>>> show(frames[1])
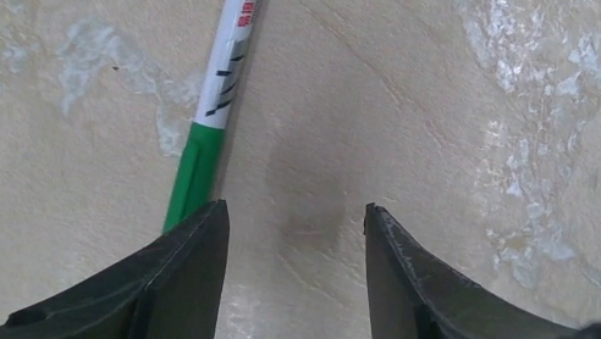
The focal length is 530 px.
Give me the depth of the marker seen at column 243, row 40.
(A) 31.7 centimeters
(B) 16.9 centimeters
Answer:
B
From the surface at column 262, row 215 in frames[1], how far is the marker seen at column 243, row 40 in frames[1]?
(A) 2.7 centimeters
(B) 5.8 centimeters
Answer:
B
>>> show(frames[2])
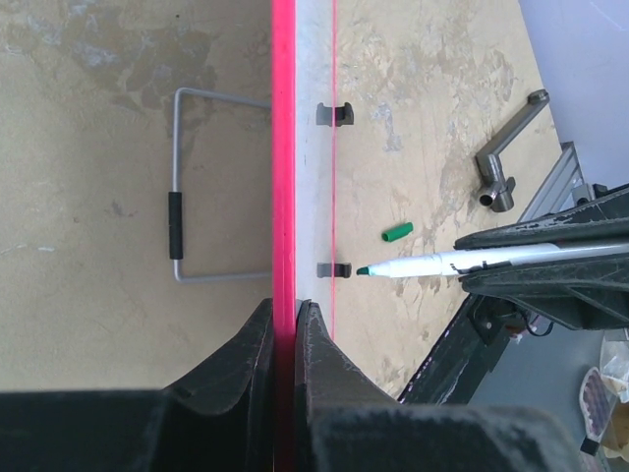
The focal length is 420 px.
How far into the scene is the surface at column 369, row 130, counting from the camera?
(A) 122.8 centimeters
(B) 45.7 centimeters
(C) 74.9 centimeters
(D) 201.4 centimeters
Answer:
B
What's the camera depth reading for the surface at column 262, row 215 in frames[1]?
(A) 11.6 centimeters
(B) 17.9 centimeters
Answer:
B
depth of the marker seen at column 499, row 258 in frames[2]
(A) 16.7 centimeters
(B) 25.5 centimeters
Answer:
A
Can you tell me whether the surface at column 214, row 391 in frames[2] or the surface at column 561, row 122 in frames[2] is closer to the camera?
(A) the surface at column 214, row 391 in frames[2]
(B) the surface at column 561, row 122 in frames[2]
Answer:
A
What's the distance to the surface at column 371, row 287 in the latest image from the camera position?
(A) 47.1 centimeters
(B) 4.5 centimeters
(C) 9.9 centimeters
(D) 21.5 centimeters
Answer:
A
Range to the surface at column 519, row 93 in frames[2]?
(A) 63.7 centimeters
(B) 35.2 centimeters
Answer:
A
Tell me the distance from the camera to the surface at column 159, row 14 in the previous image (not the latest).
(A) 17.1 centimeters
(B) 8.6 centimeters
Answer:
A
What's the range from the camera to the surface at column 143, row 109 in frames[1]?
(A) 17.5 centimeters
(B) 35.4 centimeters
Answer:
A
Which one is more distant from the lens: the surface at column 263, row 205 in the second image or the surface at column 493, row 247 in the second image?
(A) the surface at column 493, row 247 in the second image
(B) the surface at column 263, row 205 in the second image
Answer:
B
